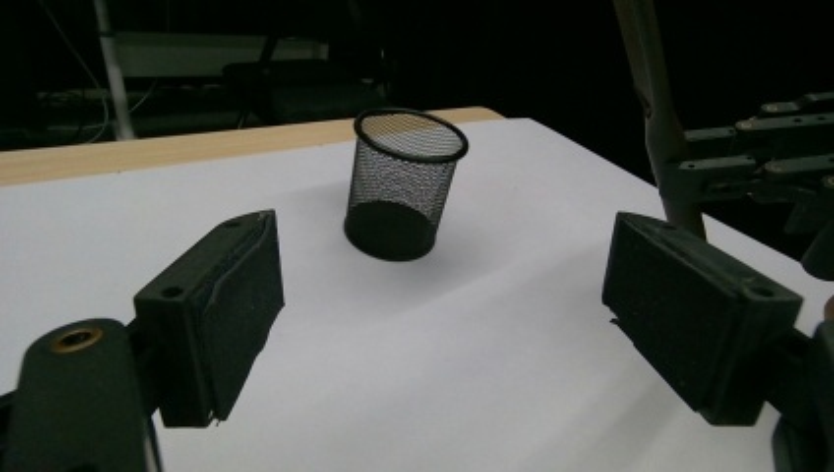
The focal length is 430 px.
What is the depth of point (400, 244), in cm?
34.9
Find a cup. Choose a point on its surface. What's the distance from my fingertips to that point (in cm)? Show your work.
Where the fingertips would meet: at (455, 260), depth: about 11.2 cm
Cup: at (386, 225), depth: about 33.7 cm
Forward = object depth - fingertip depth = 33.7 - 11.2 = 22.5 cm
Right of the fingertips: about -3.3 cm
Down from the fingertips: about -1.5 cm
Distance = sqrt(forward^2 + right^2 + down^2) = sqrt(22.5^2 + (-3.3)^2 + (-1.5)^2) = 22.8 cm
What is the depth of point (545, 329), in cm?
33.0
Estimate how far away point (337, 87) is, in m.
1.27
